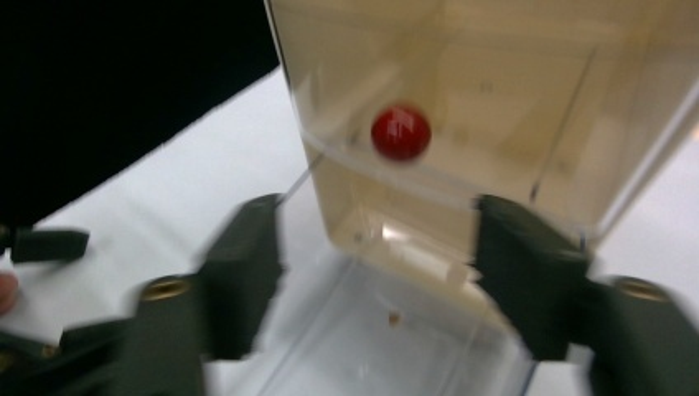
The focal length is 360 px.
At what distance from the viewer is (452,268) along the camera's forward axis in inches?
8.16

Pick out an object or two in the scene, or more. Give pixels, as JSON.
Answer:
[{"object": "cream box", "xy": [460, 99]}, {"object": "red ball", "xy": [401, 131]}]

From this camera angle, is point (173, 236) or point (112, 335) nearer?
point (112, 335)

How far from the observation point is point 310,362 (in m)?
0.197

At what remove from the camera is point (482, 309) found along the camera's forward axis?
0.194 meters

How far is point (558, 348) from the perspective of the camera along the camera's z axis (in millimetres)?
72

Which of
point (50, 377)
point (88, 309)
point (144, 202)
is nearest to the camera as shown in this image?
point (50, 377)

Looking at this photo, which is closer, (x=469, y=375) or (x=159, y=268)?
(x=469, y=375)

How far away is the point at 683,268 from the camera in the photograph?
207mm

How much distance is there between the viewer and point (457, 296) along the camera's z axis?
199 millimetres

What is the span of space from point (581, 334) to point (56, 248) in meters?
0.303

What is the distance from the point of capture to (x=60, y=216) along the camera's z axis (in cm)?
29.5

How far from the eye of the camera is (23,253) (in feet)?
0.766

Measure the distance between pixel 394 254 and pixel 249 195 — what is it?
0.134 metres

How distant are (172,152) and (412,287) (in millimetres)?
255

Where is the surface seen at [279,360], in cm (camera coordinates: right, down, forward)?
(-3.9, 9.1, 19.9)

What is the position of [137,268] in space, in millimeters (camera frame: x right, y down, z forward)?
(-150, 50, 252)

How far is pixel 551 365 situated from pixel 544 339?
0.139 metres
